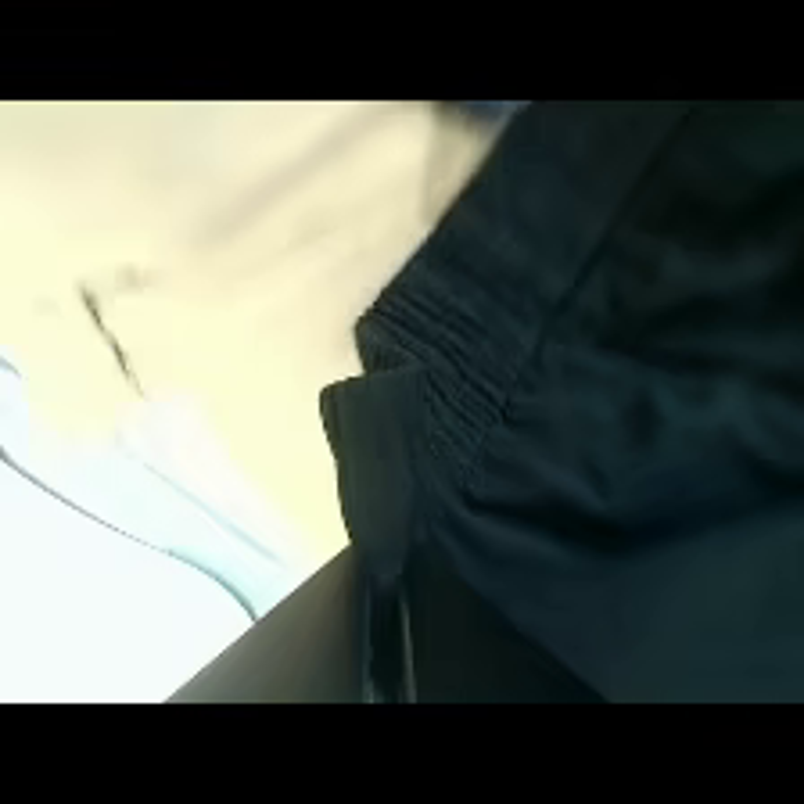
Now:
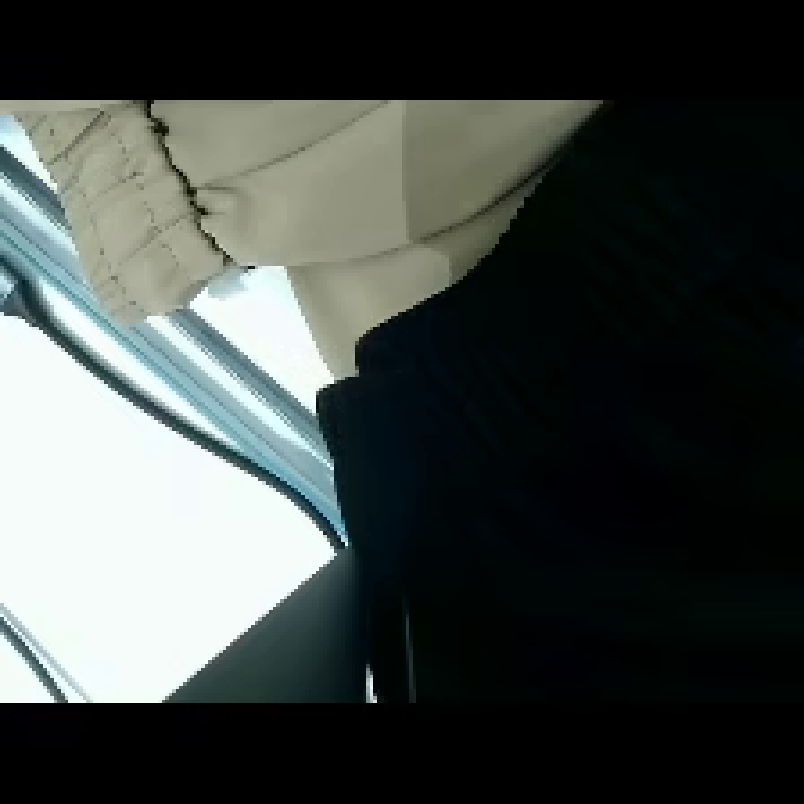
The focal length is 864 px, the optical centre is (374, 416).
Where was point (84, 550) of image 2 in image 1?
[40, 654]
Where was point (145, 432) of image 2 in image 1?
[91, 546]
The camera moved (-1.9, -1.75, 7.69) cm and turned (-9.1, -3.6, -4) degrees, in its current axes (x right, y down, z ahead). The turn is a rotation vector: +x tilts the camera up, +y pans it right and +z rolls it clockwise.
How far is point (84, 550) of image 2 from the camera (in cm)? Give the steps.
In image 1: (40, 654)
Lens distortion: small
With the camera's turn undone = (40, 654) rotated by (9.1, 3.6, 4) degrees = (99, 487)
Parallax in y = 487 − 550 = -63 px
Pixels from centre = 487 − 416 = 71 px
Depth = (focal length × move down − pixels from centre × move ahead) / parallax = (864 × (-1.75) − 71 × 7.69) / (-63) = (-1512 − 545.99) / (-63) = -2057.99 / (-63) = 32.7 cm
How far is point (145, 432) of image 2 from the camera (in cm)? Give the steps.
In image 1: (91, 546)
Lens distortion: small
With the camera's turn undone = (91, 546) rotated by (9.1, 3.6, 4) degrees = (149, 389)
Parallax in y = 389 − 432 = -43 px
Pixels from centre = 389 − 416 = -27 px
Depth = (focal length × move down − pixels from centre × move ahead) / parallax = (864 × (-1.75) − (-27) × 7.69) / (-43) = (-1512 − (-207.63)) / (-43) = -1304.37 / (-43) = 30.3 cm
